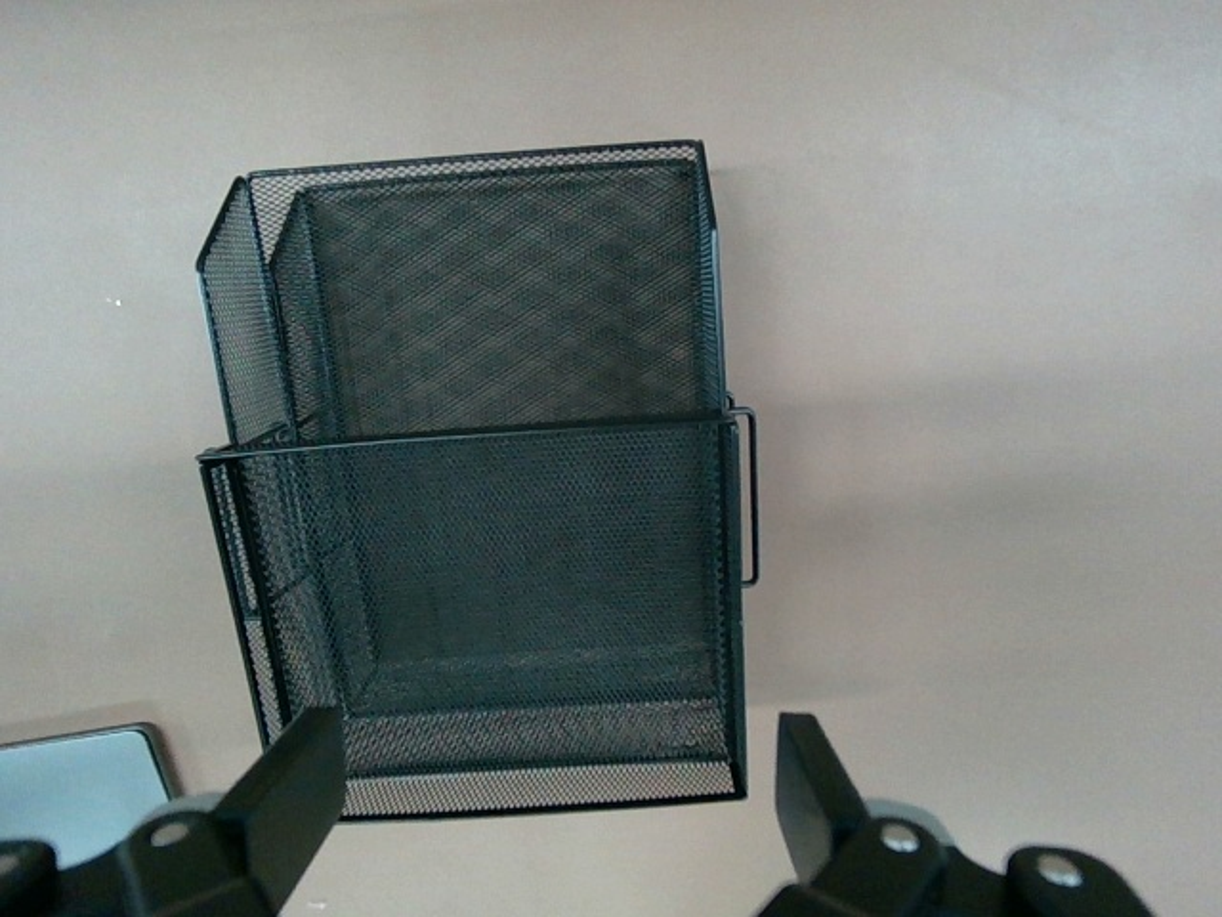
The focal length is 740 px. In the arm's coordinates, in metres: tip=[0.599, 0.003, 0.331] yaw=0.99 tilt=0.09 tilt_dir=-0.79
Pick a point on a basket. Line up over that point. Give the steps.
Basket: pixel (472, 488)
Spot straight below the gripper: (603, 452)
Error right in the picture: about -0.087 m
Error up in the picture: about -0.024 m
Picture right, in the arm's axes = (cos(yaw), sin(yaw)) = (cos(0.99), sin(0.99)) = (0.549, 0.836)
Picture up, in the arm's axes = (-sin(yaw), cos(yaw)) = (-0.836, 0.549)
Move = error right * picture right + error up * picture up = -0.087 * (0.549, 0.836) + (-0.024) * (-0.836, 0.549) = (-0.028, -0.086) m
New position = tip + move = (0.599, 0.003) + (-0.028, -0.086) = (0.571, -0.083) m
Distance to move = sqrt((-0.028)^2 + (-0.086)^2) = 0.090 m
Lined up before moving (within 0.02 m)? 0.090 >= 0.02, so no
